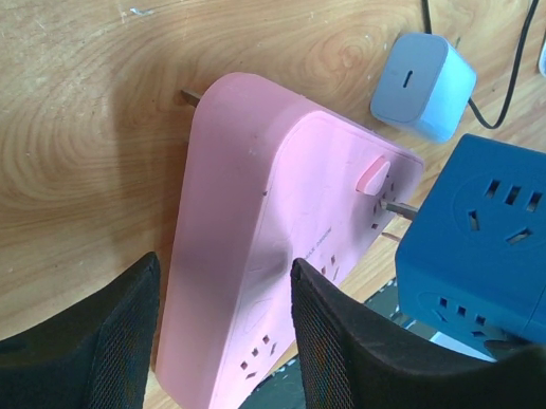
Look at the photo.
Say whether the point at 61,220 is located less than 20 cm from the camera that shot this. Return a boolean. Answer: true
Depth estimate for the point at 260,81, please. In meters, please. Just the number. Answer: 0.126
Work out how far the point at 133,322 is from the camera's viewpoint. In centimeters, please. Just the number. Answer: 10.2
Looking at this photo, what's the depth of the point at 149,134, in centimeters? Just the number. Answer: 14.4
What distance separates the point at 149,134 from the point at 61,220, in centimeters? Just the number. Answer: 3.8
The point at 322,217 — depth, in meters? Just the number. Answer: 0.156
